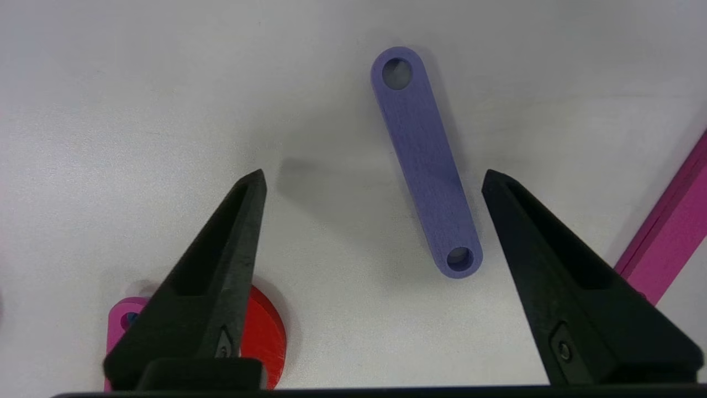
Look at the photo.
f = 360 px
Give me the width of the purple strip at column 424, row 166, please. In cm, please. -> 1.8 centimetres.
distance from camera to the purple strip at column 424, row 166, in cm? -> 12.6 centimetres.
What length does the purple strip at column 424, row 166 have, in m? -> 0.087 metres.
